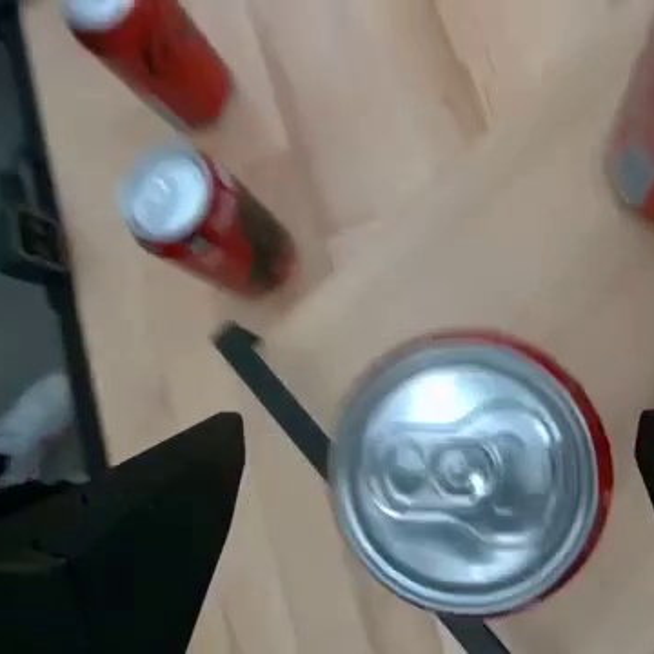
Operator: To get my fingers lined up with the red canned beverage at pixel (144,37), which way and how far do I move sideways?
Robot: Maybe 16.1cm to the left.
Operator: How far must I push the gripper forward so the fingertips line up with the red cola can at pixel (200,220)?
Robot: 21.4cm along the approach axis.
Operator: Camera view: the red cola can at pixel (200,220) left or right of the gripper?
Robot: Left!
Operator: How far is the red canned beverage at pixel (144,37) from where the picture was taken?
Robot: Depth: 35.6cm.
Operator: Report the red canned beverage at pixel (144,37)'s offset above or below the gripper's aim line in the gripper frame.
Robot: Jog 9.8cm up.
